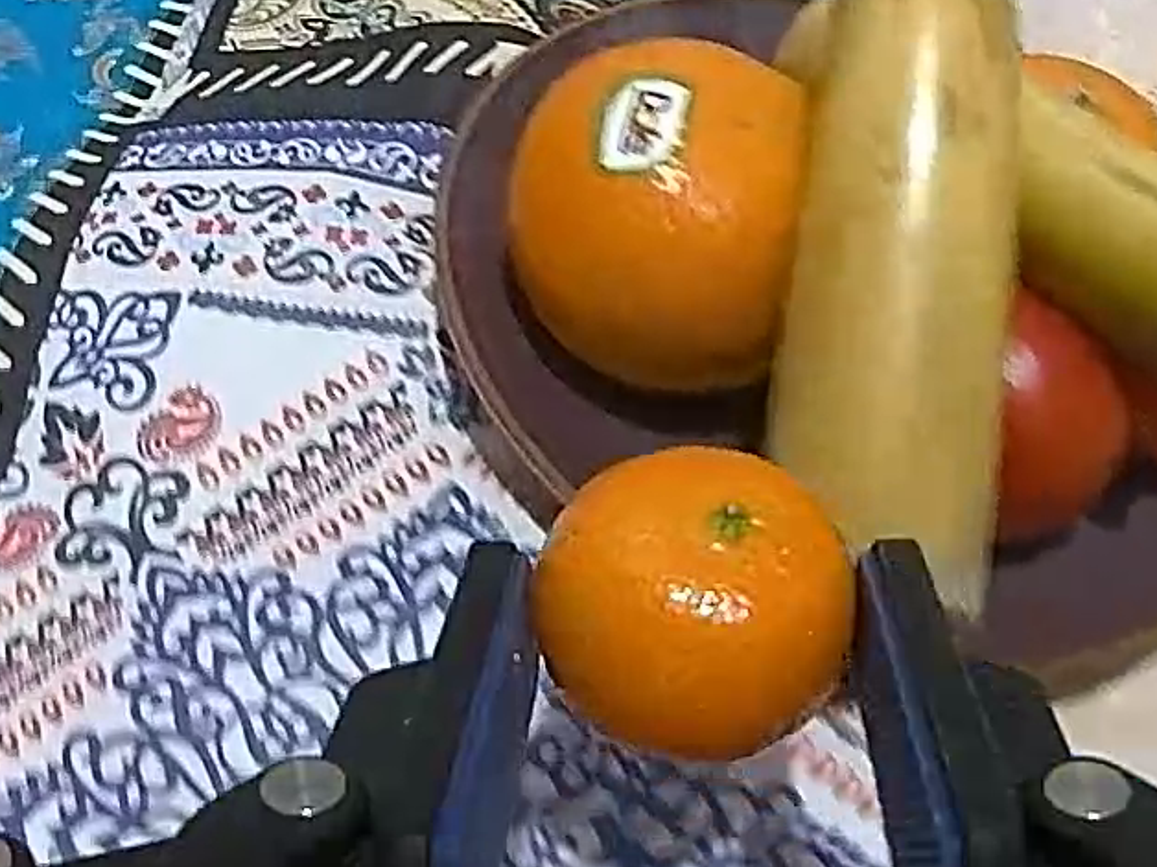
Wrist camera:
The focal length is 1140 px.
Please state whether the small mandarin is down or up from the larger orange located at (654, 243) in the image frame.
Down
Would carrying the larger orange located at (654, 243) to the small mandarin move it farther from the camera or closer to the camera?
Closer
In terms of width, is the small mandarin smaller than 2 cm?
No
